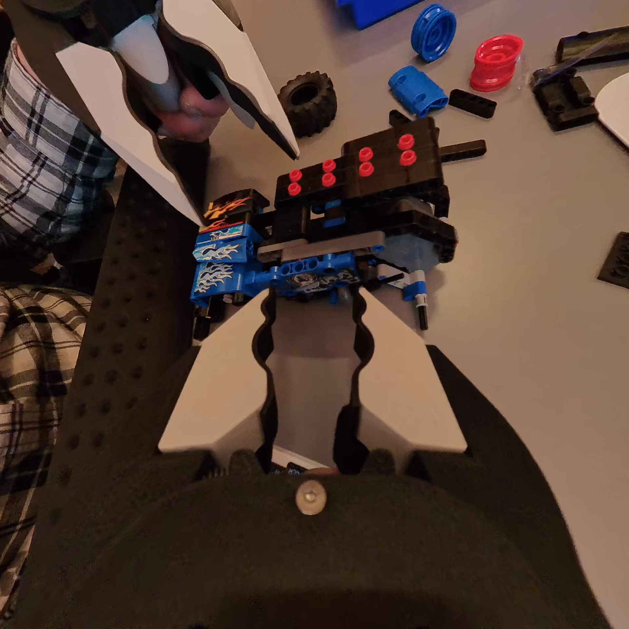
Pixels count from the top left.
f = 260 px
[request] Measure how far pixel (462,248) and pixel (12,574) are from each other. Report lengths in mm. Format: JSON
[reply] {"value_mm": 390}
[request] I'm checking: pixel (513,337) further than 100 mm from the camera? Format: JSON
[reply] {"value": true}
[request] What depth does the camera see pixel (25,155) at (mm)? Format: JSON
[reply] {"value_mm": 249}
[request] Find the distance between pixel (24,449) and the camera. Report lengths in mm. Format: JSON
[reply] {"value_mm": 192}
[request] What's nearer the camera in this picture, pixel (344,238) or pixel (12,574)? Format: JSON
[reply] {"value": "pixel (344,238)"}
